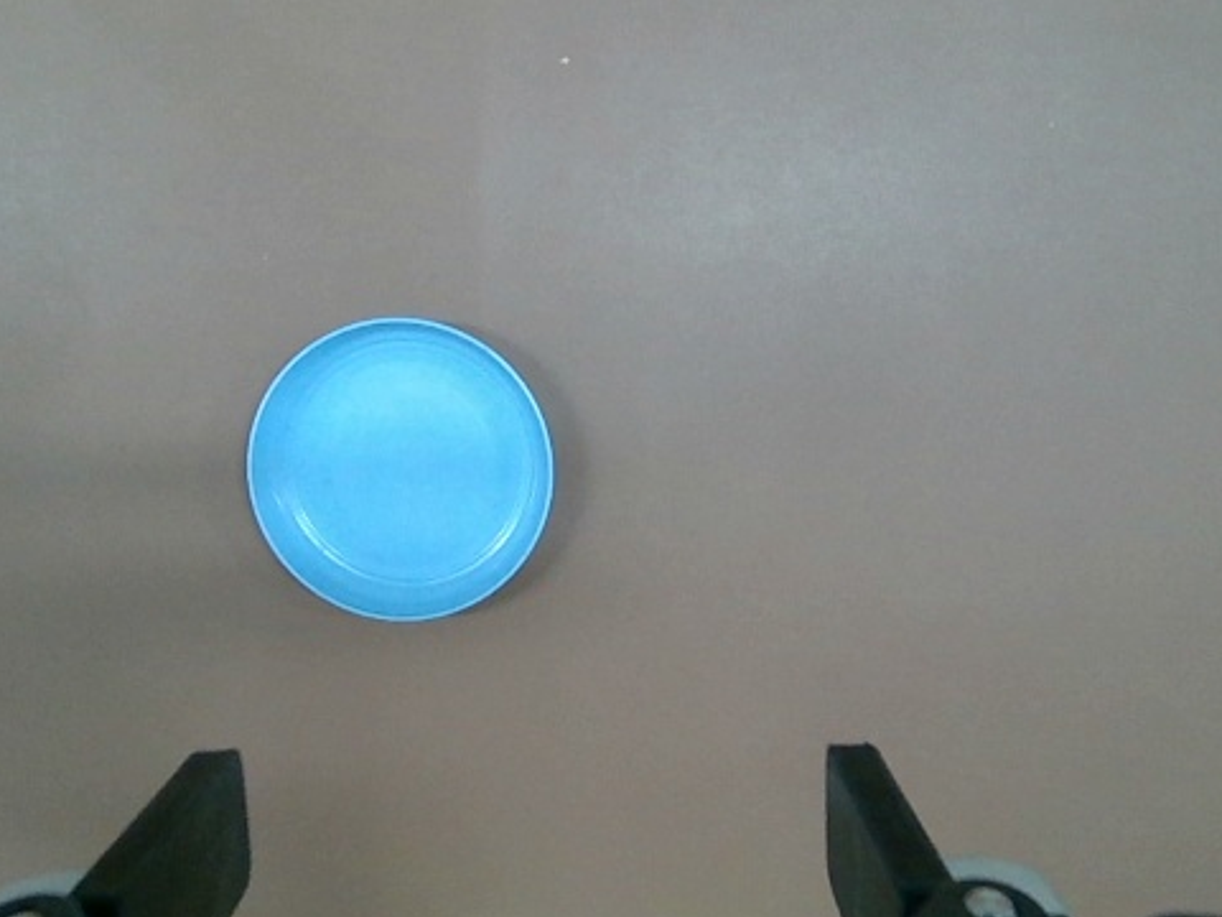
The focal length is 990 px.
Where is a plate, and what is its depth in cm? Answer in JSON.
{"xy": [400, 467], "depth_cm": 64.6}
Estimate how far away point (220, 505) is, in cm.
65.7
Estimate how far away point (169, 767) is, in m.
0.678
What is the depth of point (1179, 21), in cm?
61.7
